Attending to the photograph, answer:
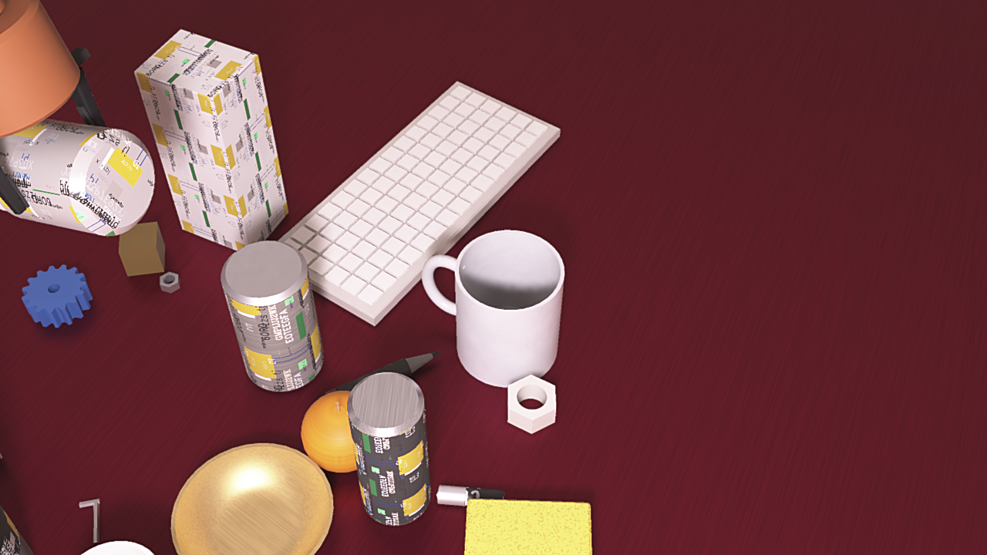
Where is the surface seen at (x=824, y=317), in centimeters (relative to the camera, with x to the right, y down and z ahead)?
(29.4, 3.6, 95.6)

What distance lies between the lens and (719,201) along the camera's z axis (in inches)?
41.29

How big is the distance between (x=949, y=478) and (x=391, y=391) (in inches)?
17.84

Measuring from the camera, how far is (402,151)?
1.070 metres

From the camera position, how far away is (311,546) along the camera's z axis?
31.10 inches

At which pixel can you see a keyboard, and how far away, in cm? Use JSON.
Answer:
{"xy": [416, 199], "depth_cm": 102.3}

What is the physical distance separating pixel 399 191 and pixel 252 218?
0.142 m

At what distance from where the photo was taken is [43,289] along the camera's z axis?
0.941 m

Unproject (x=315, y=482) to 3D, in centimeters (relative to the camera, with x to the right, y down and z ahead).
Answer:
(-13.5, 15.6, 82.0)

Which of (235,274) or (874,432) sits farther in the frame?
(874,432)

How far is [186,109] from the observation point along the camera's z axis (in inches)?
34.55

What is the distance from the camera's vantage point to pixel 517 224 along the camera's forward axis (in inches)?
40.40

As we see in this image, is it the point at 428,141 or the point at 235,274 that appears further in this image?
the point at 428,141

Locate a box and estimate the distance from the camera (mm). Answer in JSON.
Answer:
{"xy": [214, 139], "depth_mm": 890}

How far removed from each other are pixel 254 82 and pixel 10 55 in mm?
330

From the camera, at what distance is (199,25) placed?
122.1 cm

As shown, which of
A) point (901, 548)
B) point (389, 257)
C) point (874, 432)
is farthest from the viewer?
point (389, 257)

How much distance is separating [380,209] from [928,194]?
0.535 m

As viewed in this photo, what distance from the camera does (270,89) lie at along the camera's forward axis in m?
1.150
